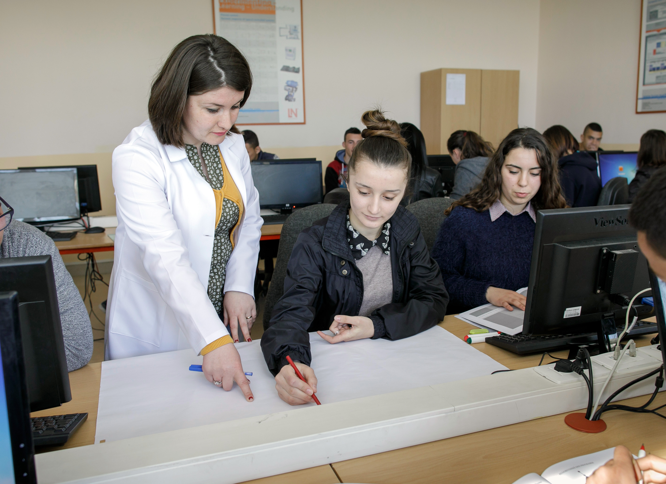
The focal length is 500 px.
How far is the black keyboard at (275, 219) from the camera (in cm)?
316.6
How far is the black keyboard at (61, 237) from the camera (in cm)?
296.1
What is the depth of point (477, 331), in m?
1.261
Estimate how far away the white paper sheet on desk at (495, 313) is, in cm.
137.7
